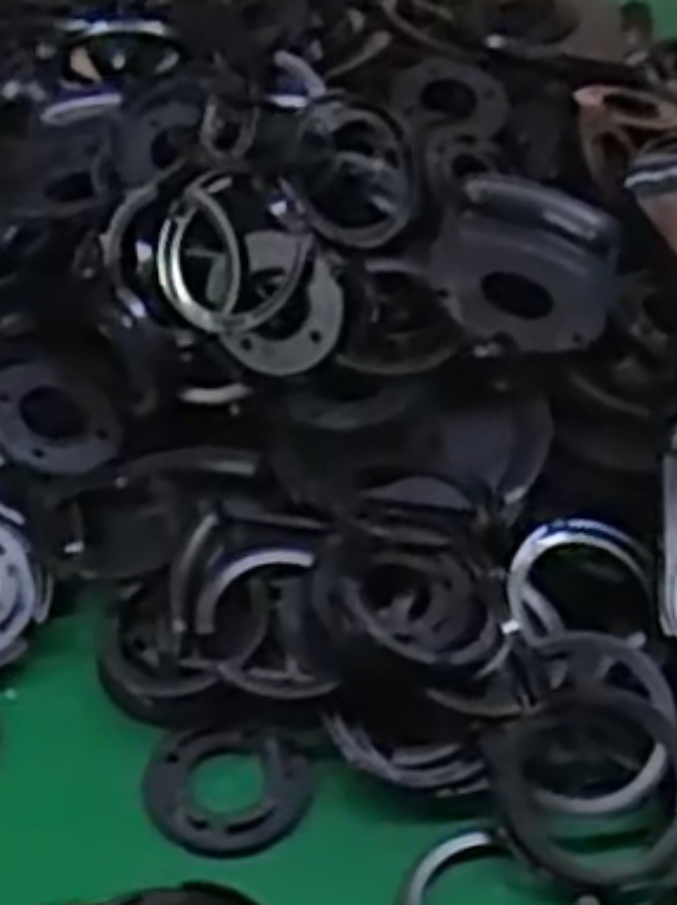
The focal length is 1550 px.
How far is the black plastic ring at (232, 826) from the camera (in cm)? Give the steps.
Edge pixels: (141, 788), (313, 788)
Actual size ~ 4.8 cm
Apparent size = 313 - 141 = 172 px
Depth = focal length * actual size / apparent size = 1550 * 4.8 / 172 = 43.3 cm
